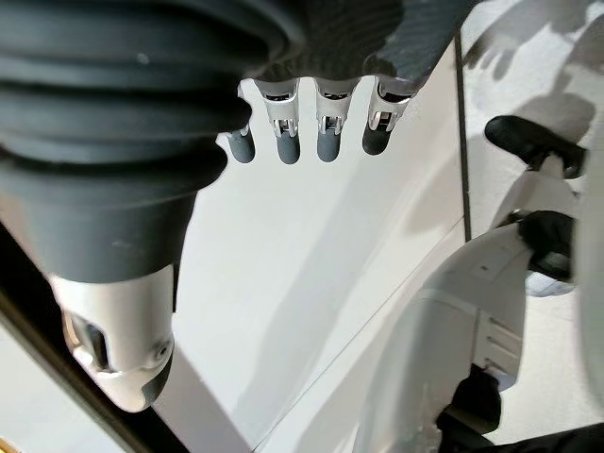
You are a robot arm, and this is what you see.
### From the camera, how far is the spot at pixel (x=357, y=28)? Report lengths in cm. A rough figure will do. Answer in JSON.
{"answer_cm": 7}

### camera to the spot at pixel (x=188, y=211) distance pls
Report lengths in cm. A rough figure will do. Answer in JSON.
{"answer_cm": 7}

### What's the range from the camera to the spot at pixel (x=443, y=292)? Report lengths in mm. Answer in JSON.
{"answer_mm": 250}

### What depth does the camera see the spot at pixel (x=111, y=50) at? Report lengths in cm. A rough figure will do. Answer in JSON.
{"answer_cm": 4}

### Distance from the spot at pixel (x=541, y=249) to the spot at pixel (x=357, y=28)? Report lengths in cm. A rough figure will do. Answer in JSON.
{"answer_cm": 33}

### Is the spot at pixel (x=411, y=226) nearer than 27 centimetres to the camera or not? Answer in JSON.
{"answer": false}

